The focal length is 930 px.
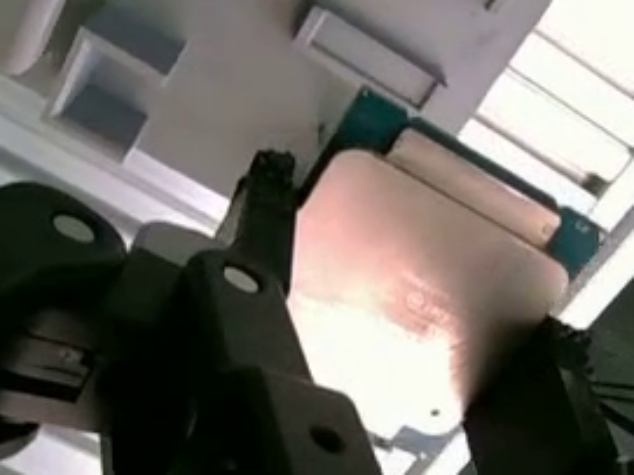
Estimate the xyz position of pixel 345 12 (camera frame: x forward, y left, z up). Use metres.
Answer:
(0.355, -0.010, 0.082)

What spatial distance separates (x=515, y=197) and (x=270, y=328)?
54 millimetres

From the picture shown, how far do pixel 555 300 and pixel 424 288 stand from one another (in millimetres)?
21

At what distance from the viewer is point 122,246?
0.109 metres

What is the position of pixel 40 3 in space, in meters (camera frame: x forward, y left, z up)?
(0.220, 0.063, 0.053)

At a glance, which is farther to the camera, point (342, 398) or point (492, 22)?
point (492, 22)

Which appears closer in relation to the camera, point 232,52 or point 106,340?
point 106,340

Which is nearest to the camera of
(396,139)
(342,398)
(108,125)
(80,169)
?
(342,398)

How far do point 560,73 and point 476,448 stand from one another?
0.824 ft

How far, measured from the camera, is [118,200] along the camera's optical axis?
40.0cm

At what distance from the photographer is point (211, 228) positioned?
0.404 metres

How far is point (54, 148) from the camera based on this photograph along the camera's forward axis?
0.391 m

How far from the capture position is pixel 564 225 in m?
0.143

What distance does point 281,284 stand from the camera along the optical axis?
119 mm

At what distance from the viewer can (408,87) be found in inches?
14.07

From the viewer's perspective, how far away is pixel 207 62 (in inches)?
14.41

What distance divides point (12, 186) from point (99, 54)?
0.870ft

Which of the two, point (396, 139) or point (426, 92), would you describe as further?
point (426, 92)

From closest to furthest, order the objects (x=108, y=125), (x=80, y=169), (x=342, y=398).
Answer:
(x=342, y=398), (x=108, y=125), (x=80, y=169)

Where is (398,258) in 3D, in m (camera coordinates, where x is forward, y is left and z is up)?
(0.141, -0.012, -0.003)

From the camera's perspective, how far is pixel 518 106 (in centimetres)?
37.7

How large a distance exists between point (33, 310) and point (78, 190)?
31.1 cm
